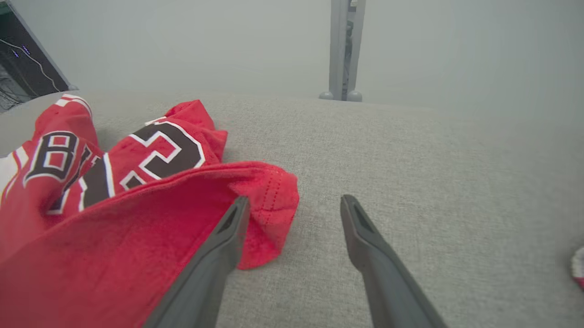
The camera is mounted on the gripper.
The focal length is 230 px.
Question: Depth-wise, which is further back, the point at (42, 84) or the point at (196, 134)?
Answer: The point at (42, 84)

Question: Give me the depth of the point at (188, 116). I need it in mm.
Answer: Roughly 227 millimeters

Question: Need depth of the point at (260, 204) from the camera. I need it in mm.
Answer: Roughly 115 millimeters

